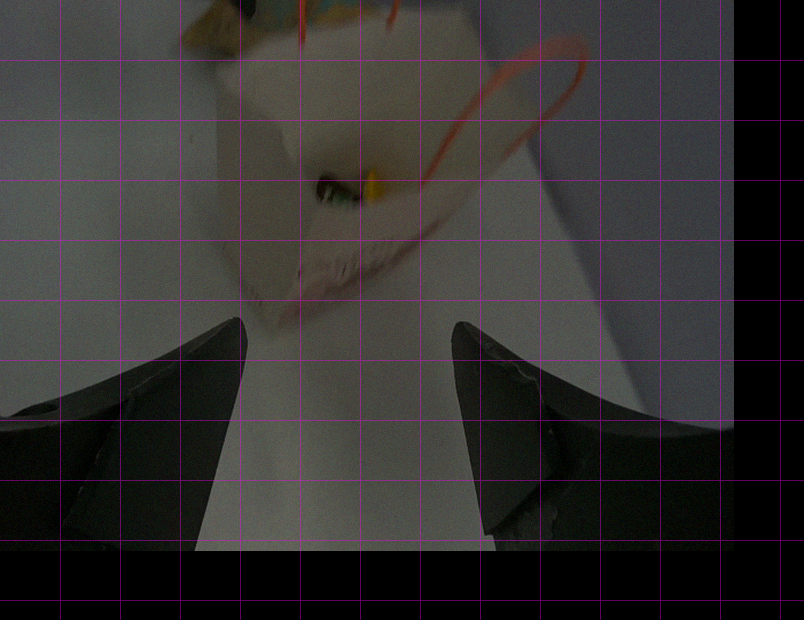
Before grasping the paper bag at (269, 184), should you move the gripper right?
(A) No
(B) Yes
(A) No
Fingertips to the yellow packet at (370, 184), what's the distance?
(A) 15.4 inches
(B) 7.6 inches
(A) 15.4 inches
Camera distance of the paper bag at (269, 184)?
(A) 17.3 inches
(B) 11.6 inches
(B) 11.6 inches
